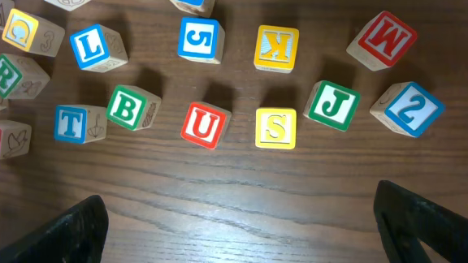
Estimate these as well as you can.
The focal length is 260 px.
1. Width of the yellow-topped end cube near (275, 132) please.
29 millimeters
2. What's the distance from my viewpoint to the green-topped cube near (333, 101)?
191 millimeters
3. Report the depth value at the yellow-topped end cube near (275, 132).
199 millimeters
